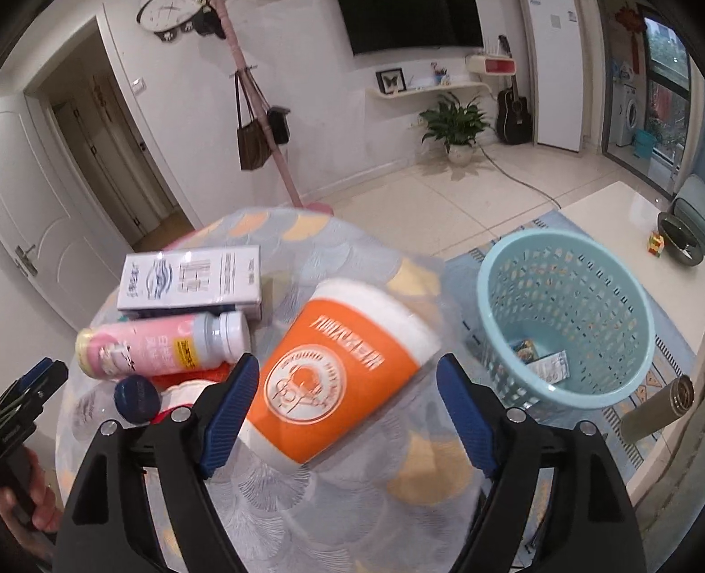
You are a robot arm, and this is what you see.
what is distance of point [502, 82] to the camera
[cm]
158.6 centimetres.

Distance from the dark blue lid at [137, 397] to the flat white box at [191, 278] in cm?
10.8 centimetres.

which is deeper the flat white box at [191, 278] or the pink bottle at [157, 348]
The flat white box.

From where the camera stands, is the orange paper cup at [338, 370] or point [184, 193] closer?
The orange paper cup at [338, 370].

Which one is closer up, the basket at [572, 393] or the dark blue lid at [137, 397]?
The dark blue lid.

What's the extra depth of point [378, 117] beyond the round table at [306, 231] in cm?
129.9 centimetres.

